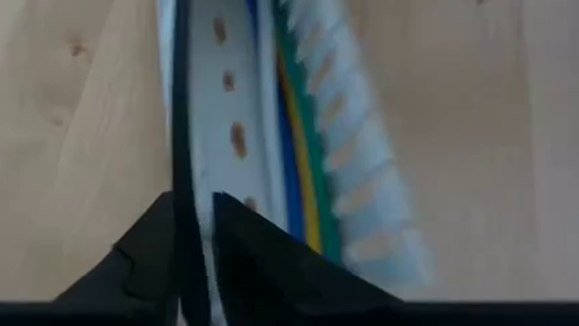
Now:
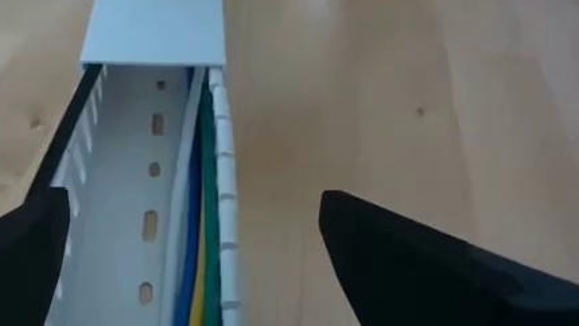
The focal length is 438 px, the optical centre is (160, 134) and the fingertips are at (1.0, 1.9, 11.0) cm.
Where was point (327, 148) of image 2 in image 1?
[378, 50]
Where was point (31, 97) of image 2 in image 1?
[68, 20]
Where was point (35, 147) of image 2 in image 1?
[82, 75]
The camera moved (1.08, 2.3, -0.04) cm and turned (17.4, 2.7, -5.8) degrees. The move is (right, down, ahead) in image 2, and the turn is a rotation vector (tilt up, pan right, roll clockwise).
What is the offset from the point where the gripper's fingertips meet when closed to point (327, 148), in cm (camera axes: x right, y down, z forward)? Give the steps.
Same point in image 1: (378, 50)
Lens distortion: small
Corrected for the turn = (378, 50) rotated by (-17.4, -2.7, 5.8) degrees = (352, 205)
Shift in y = 205 − 148 = 57 px
Pixels from centre = 205 − 134 = 71 px
Depth = (focal length × move down − pixels from centre × move ahead) ÷ shift = (438 × 2.3 − 71 × (-0.04)) ÷ 57 = (1007.4 − (-2.84)) ÷ 57 = 1010.24 ÷ 57 = 17.7 cm
Right of the camera = (x − centre x) × depth ÷ focal length = (327 − 160) × 17.7 ÷ 438 = 6.7 cm
Down from the camera = (y − centre y) × depth ÷ focal length = (148 − 134) × 17.7 ÷ 438 = 0.6 cm
Offset = (right, down, depth) − fingertips = (6.7, 0.6, 17.7) − (1.0, 1.9, 11.0) = (5.7, -1.3, 6.7) cm
Is that point where the fingertips would close? no
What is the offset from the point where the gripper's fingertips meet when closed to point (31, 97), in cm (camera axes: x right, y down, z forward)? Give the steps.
Same point in image 1: (68, 20)
Lens distortion: small
Corrected for the turn = (68, 20) rotated by (-17.4, -2.7, 5.8) degrees = (55, 145)
Shift in y = 145 − 97 = 48 px
Pixels from centre = 145 − 134 = 11 px
Depth = (focal length × move down − pixels from centre × move ahead) ÷ shift = (438 × 2.3 − 11 × (-0.04)) ÷ 48 = (1007.4 − (-0.44)) ÷ 48 = 1007.84 ÷ 48 = 21.0 cm
Right of the camera = (x − centre x) × depth ÷ focal length = (31 − 160) × 21.0 ÷ 438 = -6.2 cm
Down from the camera = (y − centre y) × depth ÷ focal length = (97 − 134) × 21.0 ÷ 438 = -1.8 cm
Offset = (right, down, depth) − fingertips = (-6.2, -1.8, 21.0) − (1.0, 1.9, 11.0) = (-7.2, -3.7, 10.0) cm
Is that point where the fingertips would close? no
